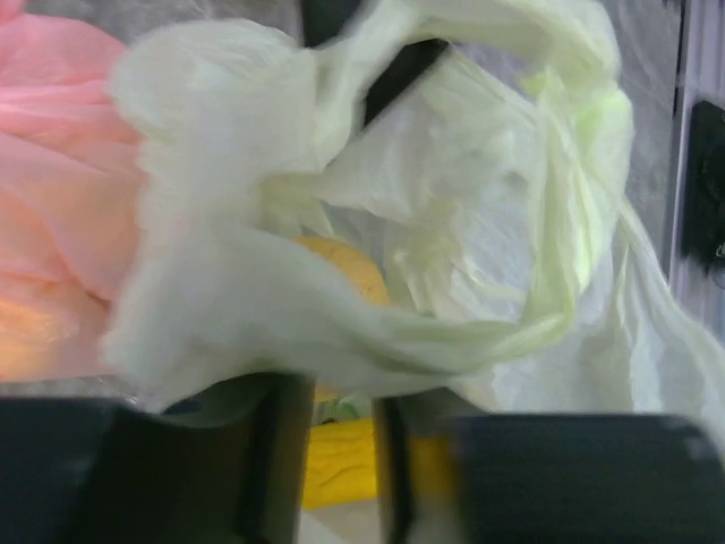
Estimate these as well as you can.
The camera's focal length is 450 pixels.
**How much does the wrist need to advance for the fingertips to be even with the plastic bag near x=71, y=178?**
Approx. 9.0 cm.

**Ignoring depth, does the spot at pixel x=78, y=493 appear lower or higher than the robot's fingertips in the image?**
The spot at pixel x=78, y=493 is lower in the image.

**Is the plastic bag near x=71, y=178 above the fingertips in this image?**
Yes.

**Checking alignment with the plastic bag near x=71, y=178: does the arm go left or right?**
Left, as far as I can tell.

